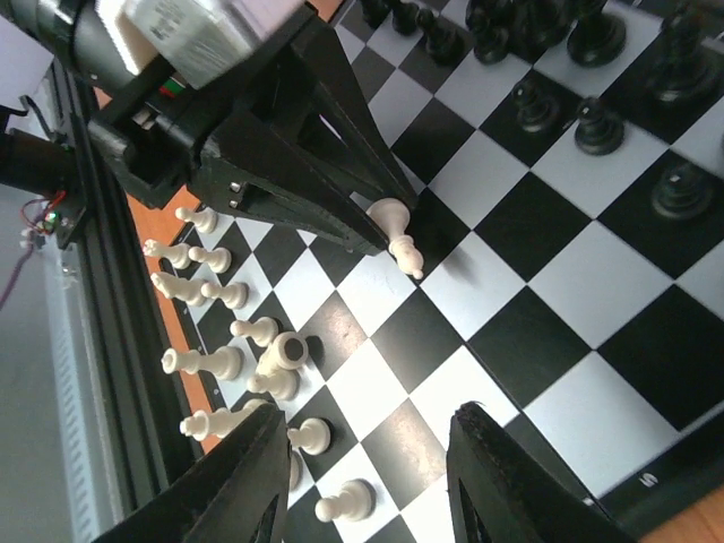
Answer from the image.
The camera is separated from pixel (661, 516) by 13 centimetres.
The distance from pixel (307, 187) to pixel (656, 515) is 15 centimetres.
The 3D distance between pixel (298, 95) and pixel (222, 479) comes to 15 centimetres.
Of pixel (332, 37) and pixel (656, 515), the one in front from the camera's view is pixel (656, 515).
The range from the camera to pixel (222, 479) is 6 centimetres.
